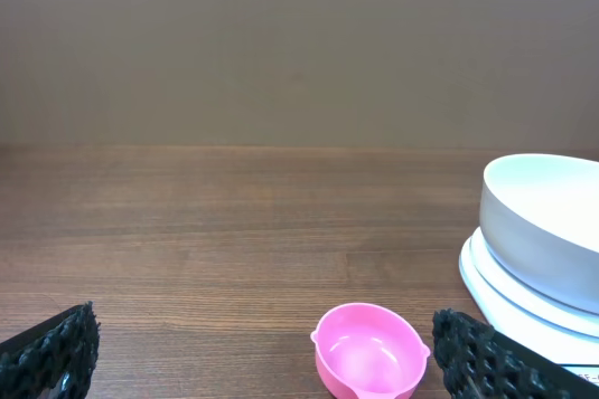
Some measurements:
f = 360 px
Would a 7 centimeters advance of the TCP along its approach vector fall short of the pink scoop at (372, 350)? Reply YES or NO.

YES

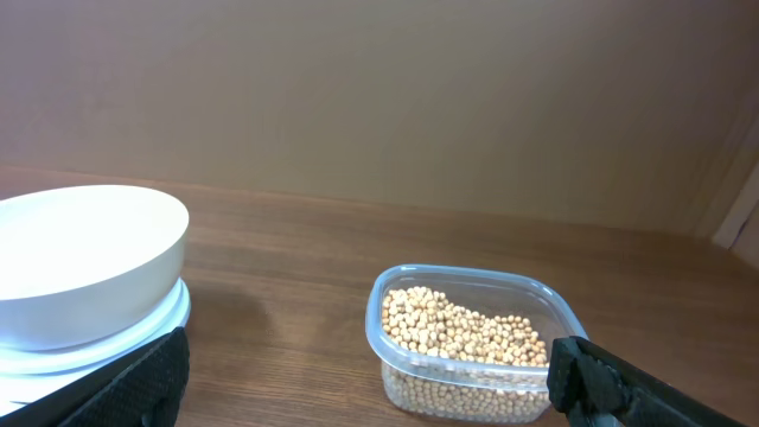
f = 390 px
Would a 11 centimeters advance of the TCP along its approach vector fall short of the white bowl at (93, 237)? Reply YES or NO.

YES

